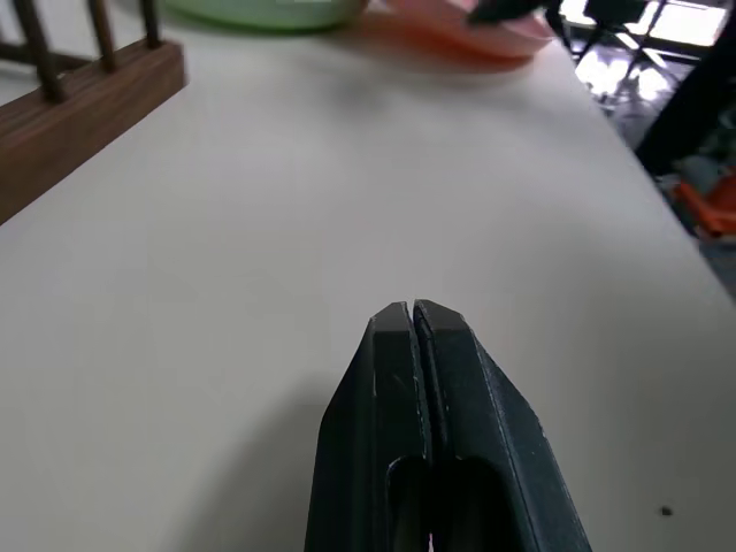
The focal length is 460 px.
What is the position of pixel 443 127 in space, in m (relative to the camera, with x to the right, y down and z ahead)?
(0.042, -0.083, 0.248)

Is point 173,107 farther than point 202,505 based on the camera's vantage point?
Yes

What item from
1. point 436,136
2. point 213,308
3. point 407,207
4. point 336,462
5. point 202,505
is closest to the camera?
point 336,462

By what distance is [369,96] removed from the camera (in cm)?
26.5

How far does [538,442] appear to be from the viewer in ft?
0.207

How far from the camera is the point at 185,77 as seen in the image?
0.241 metres

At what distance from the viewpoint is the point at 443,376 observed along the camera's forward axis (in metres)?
0.069

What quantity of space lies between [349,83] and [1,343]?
227mm

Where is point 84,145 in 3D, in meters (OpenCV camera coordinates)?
(-0.111, -0.052, 0.176)

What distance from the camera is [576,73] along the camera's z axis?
0.361 meters

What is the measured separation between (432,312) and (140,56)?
0.203 meters

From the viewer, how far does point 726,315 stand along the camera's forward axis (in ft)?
0.519

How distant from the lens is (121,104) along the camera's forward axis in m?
0.194

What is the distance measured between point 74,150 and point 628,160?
0.271 metres

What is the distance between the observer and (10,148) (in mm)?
148

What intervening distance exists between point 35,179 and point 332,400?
0.491 feet

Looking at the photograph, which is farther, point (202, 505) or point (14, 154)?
point (14, 154)

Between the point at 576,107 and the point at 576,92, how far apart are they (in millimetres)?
34

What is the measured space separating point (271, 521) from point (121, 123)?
0.180 m

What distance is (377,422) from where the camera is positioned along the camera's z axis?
62mm

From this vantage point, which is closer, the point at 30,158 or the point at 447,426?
the point at 447,426

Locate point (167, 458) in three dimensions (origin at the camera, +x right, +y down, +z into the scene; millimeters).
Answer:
(-44, 40, 98)

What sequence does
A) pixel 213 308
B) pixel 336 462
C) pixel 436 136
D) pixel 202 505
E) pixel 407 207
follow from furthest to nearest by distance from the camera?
1. pixel 436 136
2. pixel 407 207
3. pixel 213 308
4. pixel 202 505
5. pixel 336 462
